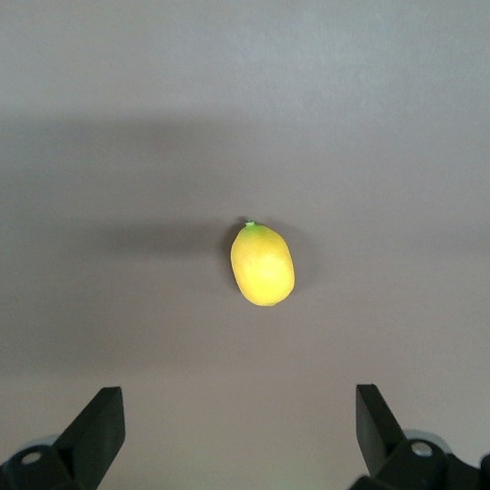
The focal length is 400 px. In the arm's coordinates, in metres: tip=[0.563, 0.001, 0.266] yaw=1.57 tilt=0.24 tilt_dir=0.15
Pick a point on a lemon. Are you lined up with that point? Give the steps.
Lemon: at (260, 257)
Going straight down, the gripper lands at: (243, 215)
Offset right in the image: about 0.015 m
Offset up in the image: about -0.026 m
Image right, in the arm's axes = (cos(yaw), sin(yaw)) = (cos(1.57), sin(1.57)) = (0.001, 1.000)
Image up, in the arm's axes = (-sin(yaw), cos(yaw)) = (-1.000, 0.001)
Move = offset right * image right + offset up * image up = 0.015 * (0.001, 1.000) + (-0.026) * (-1.000, 0.001) = (0.026, 0.015) m
New position = tip + move = (0.563, 0.001) + (0.026, 0.015) = (0.589, 0.016) m
Distance to move = sqrt(0.026^2 + 0.015^2) = 0.030 m
Lined up (within 0.02 m)? 0.030 >= 0.02, so no
